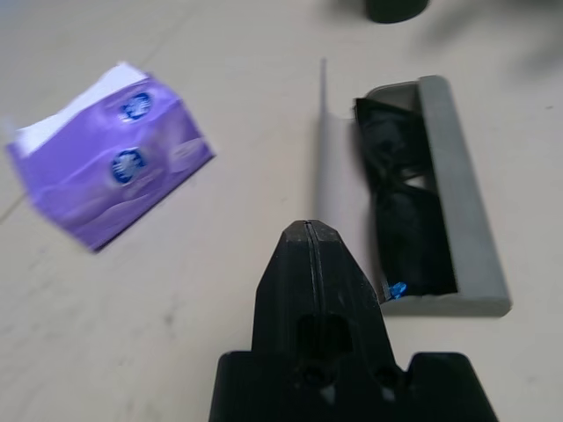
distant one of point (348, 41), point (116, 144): point (348, 41)
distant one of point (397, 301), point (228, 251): point (228, 251)
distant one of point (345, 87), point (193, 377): point (345, 87)
